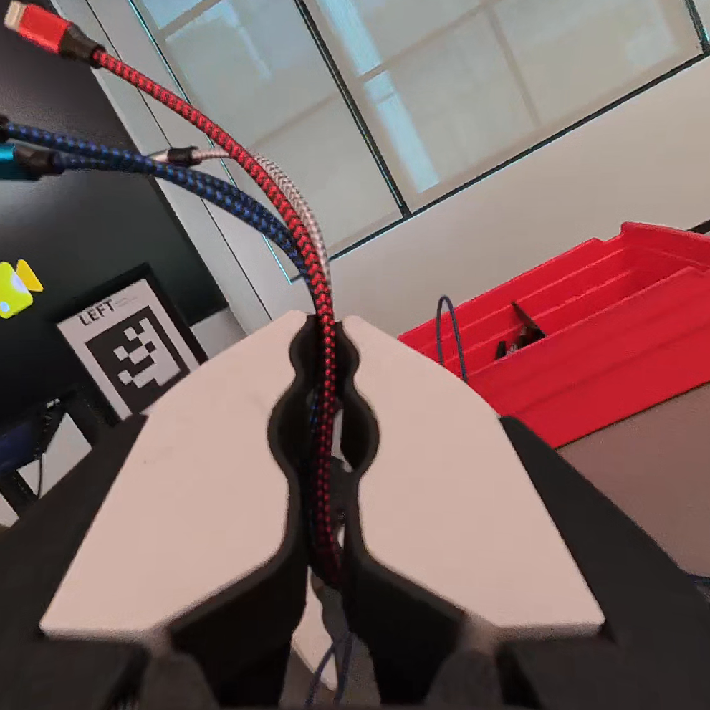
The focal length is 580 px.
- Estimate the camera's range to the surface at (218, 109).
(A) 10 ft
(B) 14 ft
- (A)
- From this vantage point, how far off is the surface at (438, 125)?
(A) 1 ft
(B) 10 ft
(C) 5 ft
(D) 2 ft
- (B)
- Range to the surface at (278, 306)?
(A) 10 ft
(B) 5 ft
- (A)
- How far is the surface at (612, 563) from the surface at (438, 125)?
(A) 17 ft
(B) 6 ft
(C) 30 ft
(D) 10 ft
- (D)
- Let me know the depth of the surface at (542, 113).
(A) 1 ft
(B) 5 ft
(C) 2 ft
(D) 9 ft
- (D)
